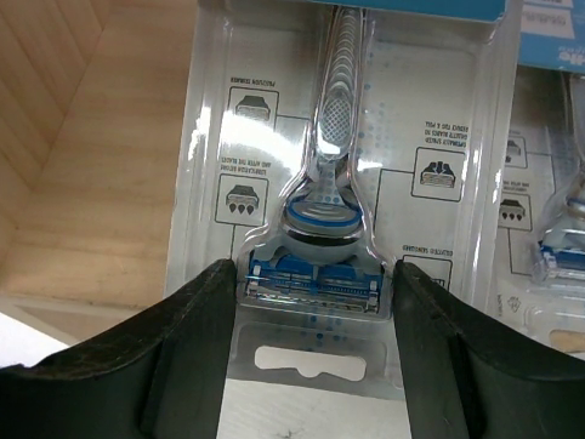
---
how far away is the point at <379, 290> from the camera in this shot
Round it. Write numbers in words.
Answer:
fourteen centimetres
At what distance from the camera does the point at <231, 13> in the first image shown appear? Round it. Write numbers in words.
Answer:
fifteen centimetres
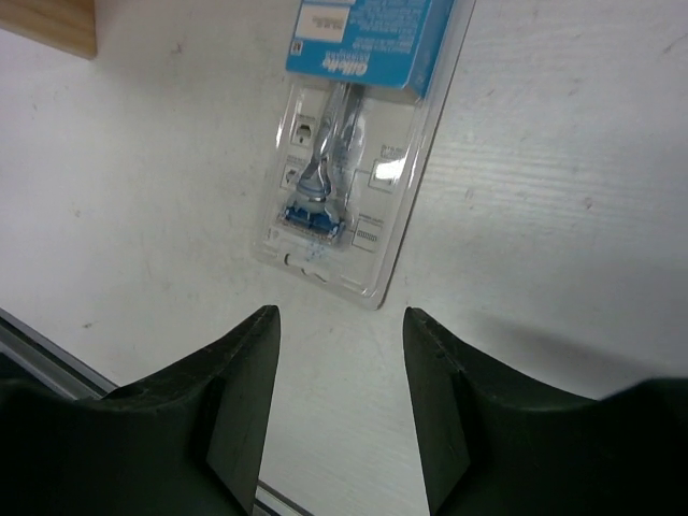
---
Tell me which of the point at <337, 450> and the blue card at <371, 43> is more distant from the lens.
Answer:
the point at <337, 450>
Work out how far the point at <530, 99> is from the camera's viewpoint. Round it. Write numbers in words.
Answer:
twenty centimetres
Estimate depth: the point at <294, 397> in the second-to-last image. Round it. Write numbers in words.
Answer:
thirty-six centimetres
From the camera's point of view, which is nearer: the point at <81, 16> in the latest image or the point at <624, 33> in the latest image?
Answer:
the point at <624, 33> in the latest image
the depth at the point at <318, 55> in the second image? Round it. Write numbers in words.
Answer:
twenty-three centimetres
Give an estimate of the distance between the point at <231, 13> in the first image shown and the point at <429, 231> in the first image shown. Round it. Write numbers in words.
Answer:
nine centimetres
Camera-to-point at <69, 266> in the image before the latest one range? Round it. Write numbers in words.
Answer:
seventeen centimetres
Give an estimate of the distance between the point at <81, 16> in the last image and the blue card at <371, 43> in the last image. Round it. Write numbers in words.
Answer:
thirty centimetres
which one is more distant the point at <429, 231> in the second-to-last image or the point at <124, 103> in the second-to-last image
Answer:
the point at <124, 103> in the second-to-last image
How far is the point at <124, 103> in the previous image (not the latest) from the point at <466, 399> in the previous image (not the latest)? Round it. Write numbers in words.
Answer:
eighteen centimetres
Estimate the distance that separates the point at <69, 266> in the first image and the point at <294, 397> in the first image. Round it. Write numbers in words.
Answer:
twenty-three centimetres
